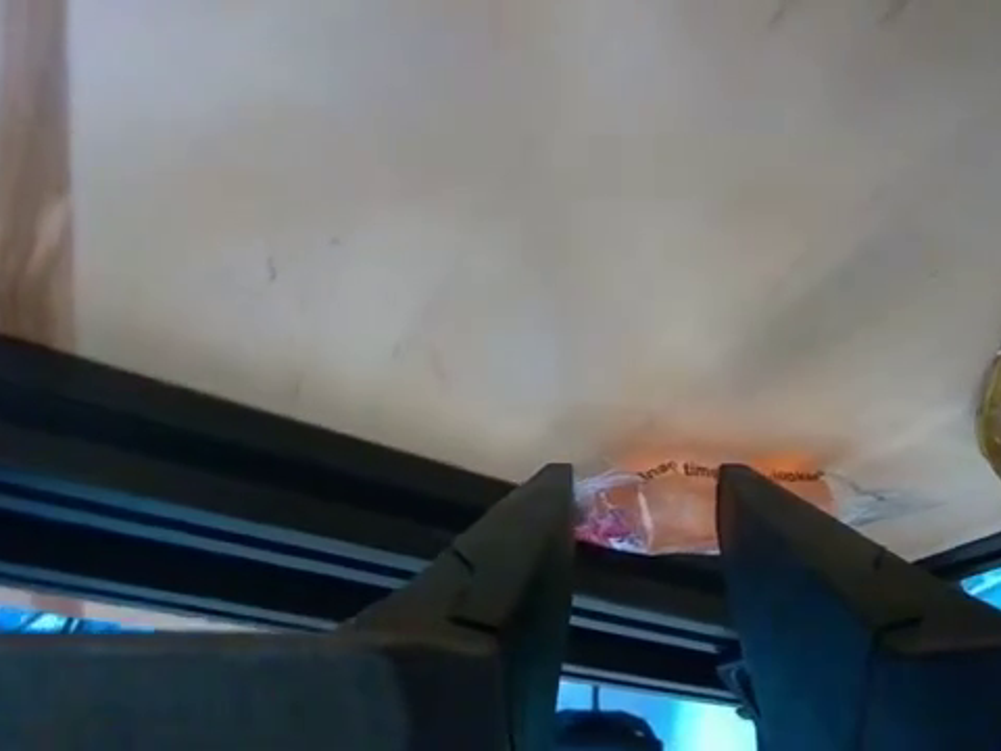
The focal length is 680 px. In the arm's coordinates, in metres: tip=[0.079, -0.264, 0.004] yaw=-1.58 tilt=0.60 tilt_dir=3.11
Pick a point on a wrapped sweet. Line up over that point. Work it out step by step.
Wrapped sweet: pixel (651, 507)
Going straight down, the gripper lands at: (651, 414)
Offset right in the image ≈ 0.000 m
Offset up in the image ≈ -0.009 m
Image right, in the arm's axes = (cos(yaw), sin(yaw)) = (cos(-1.58), sin(-1.58)) = (-0.009, -1.000)
Image up, in the arm's axes = (-sin(yaw), cos(yaw)) = (1.000, -0.009)
Move = offset right × image right + offset up × image up = 0.000 × (-0.009, -1.000) + (-0.009) × (1.000, -0.009) = (-0.009, 0.000) m
New position = tip + move = (0.079, -0.264) + (-0.009, 0.000) = (0.070, -0.264) m
Distance to move = √((-0.009)² + 0.000²) = 0.009 m
Lined up before moving (within 0.02 m)? 0.009 < 0.02, so yes
